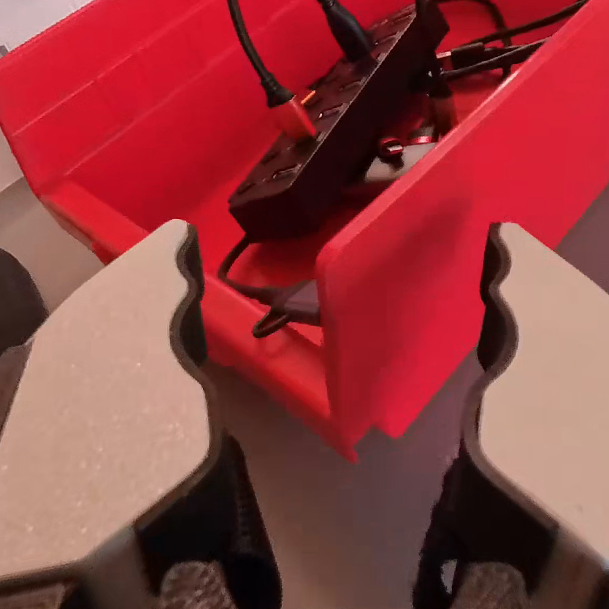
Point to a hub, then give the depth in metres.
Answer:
[326, 139], 0.238 metres

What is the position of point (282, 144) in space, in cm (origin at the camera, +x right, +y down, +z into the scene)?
(-0.8, -7.4, 26.2)

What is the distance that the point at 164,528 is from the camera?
0.231 feet

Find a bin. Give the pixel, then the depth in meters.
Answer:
(592,48), 0.151 meters

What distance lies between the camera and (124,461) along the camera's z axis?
75mm

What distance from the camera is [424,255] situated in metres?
0.140

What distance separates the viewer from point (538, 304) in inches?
3.82

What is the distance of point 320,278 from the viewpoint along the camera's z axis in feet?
0.389

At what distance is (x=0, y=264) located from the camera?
0.313 m

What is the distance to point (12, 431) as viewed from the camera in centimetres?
8.0

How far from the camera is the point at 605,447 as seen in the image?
0.074 metres
